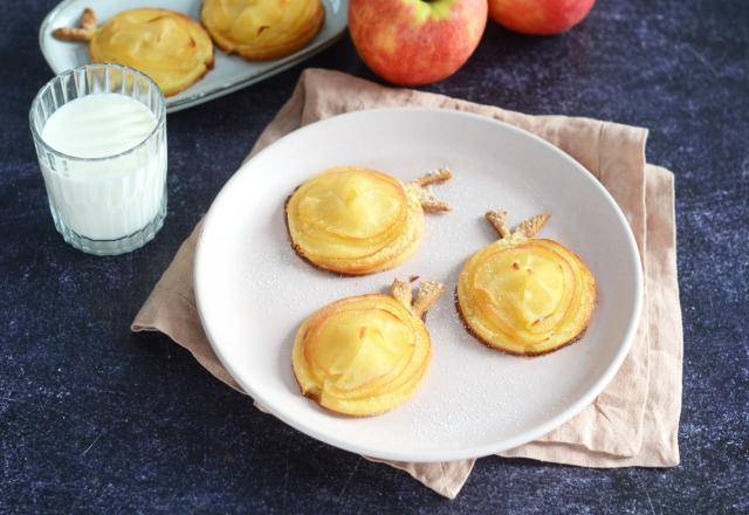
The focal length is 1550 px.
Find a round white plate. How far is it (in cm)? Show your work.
Position in the image: (461, 365)
Opposite edges: (198, 260), (640, 302)
Apparent size = sqrt((640 - 198)**2 + (302 - 260)**2) = 444 px
Actual size ~ 24.8 cm
Depth = focal length * actual size / apparent size = 1550 * 24.8 / 444 = 86.6 cm
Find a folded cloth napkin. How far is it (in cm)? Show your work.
Position in the image: (647, 214)
Opposite edges: (198, 224), (680, 345)
Apparent size = sqrt((680 - 198)**2 + (345 - 224)**2) = 497 px
Actual size ~ 28.1 cm
Depth = focal length * actual size / apparent size = 1550 * 28.1 / 497 = 87.6 cm
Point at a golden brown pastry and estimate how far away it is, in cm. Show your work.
Position in the image: (359, 219)
Opposite edges: (288, 229), (446, 205)
Apparent size = sqrt((446 - 288)**2 + (229 - 205)**2) = 160 px
Actual size ~ 9.0 cm
Depth = focal length * actual size / apparent size = 1550 * 9.0 / 160 = 87.2 cm
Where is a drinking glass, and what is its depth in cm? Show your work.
Position in the image: (104, 182)
Opposite edges: (93, 64), (114, 252)
Apparent size = sqrt((114 - 93)**2 + (252 - 64)**2) = 189 px
Actual size ~ 10.7 cm
Depth = focal length * actual size / apparent size = 1550 * 10.7 / 189 = 87.8 cm
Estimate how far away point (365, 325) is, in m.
0.808
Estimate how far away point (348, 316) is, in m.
0.817
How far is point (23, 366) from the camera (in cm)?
84.8
